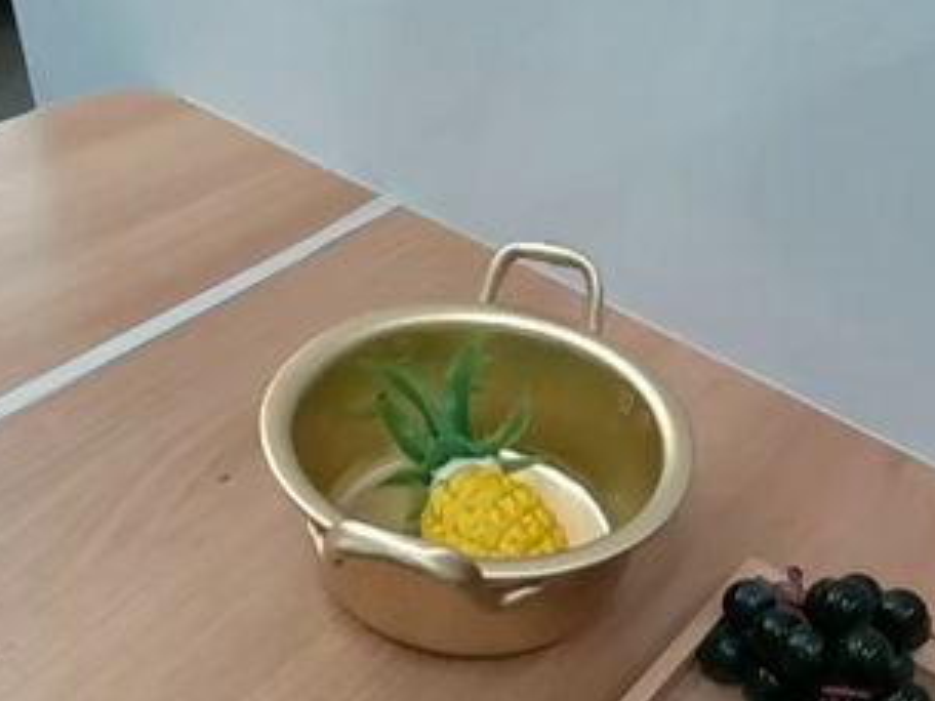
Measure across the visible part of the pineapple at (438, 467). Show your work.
Physical size ≈ 5.4 cm
Opposite edges: (389, 482), (513, 445)
Size in the image = √((513 - 389)² + (482 - 445)²) = 129 px
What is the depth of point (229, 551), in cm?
49.2
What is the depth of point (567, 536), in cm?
51.0
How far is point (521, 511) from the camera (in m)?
0.454
